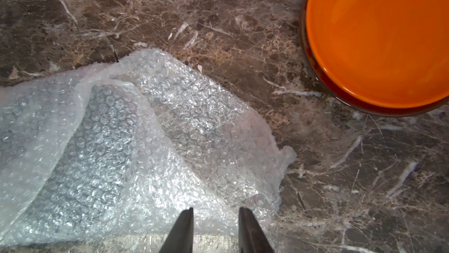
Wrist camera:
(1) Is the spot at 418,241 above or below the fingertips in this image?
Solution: The spot at 418,241 appears below the fingertips in the image.
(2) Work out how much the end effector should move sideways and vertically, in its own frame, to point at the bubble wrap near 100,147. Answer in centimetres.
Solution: Go 12.7 cm to the left and 2.5 cm down.
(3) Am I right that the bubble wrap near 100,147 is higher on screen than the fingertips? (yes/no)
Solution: Yes.
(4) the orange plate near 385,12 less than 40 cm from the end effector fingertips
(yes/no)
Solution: yes
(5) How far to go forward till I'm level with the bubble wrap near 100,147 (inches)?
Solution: Estimated 3.9 in.
